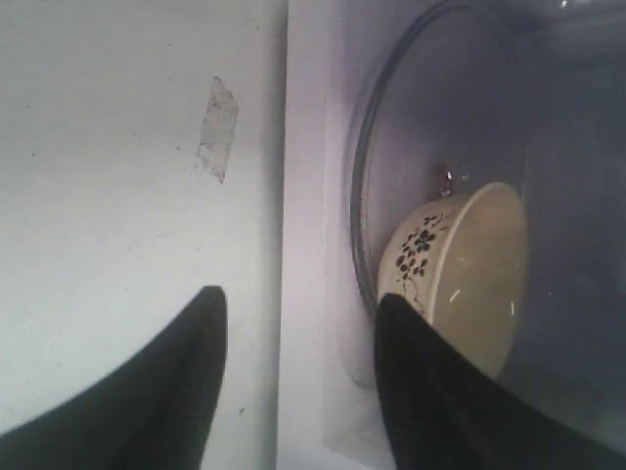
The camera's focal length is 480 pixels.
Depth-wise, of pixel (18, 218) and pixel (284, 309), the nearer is pixel (18, 218).
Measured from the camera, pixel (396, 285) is 269 mm away.
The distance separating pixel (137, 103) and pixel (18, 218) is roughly 72 mm.
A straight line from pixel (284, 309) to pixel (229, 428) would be 67 mm long.
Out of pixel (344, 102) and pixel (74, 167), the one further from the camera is pixel (344, 102).
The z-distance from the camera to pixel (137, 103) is 225 mm.
